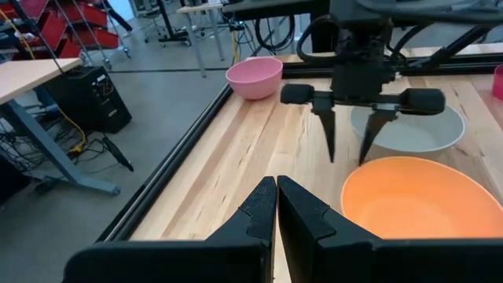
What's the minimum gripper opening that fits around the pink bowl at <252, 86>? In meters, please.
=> 0.132 m
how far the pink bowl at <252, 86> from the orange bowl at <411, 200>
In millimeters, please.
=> 415 mm
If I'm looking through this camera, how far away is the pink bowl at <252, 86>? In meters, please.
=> 0.628 m
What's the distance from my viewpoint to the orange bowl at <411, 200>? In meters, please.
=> 0.367 m
